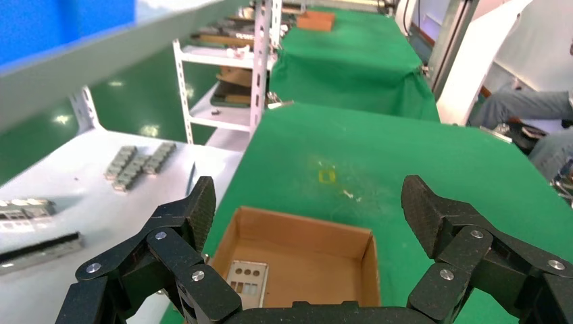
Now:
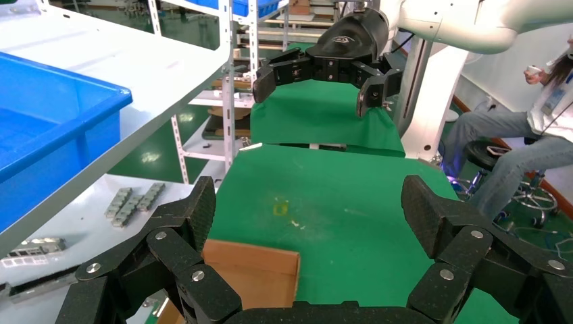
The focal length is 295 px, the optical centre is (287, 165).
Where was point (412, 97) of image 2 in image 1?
[443, 72]
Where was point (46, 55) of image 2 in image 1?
out of view
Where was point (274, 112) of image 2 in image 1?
[298, 74]
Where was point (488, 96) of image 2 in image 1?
[513, 78]
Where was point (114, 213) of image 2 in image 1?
[115, 174]
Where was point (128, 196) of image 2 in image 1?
[132, 155]
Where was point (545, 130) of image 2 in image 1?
out of view
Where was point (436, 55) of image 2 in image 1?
[478, 20]
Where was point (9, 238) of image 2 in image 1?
out of view
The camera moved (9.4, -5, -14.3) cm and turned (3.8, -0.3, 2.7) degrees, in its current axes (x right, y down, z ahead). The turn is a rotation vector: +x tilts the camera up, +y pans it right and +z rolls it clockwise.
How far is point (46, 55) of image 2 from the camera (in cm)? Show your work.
In image 1: out of view, so can't triangulate
Depth: about 50.7 cm
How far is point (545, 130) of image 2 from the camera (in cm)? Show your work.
In image 1: out of view, so can't triangulate
Depth: about 154.7 cm
